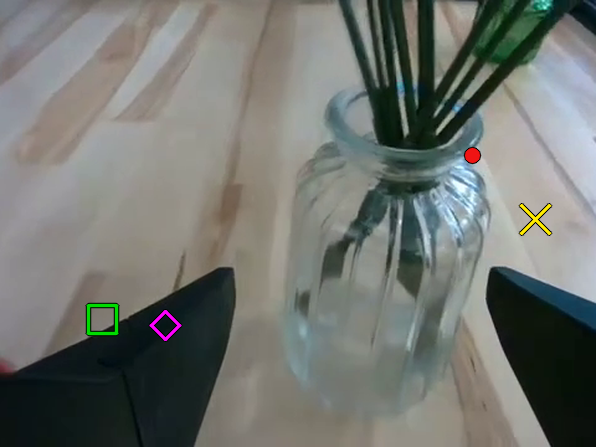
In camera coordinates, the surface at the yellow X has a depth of 9 in.
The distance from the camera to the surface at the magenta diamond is 3 in.
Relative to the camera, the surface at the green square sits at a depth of 7 in.
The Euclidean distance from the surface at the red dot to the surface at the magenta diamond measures 9 in.
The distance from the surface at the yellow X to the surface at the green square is 9 in.
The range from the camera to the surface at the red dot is 10 in.
